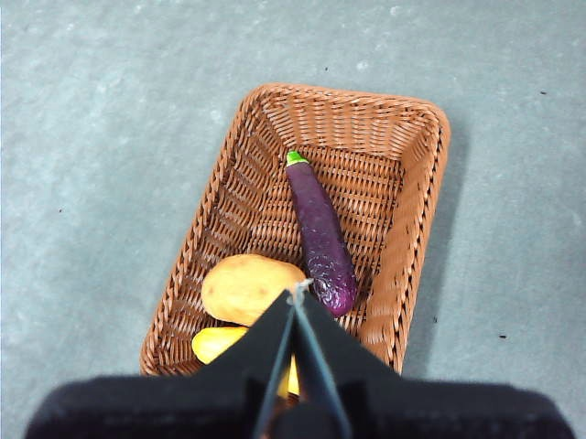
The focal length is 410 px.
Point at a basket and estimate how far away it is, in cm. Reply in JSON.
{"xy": [375, 148], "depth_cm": 39.9}
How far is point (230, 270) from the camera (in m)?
0.33
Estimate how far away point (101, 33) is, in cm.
55.9
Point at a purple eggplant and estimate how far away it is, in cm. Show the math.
Location: (328, 262)
Edges: (301, 237), (340, 226)
Size in pixels = sqrt((340 - 301)^2 + (237 - 226)^2) = 41 px
Real size ≈ 3.4 cm
Distance = focal length * real size / size in pixels = 410 * 3.4 / 41 = 34.0 cm
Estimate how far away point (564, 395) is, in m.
0.32
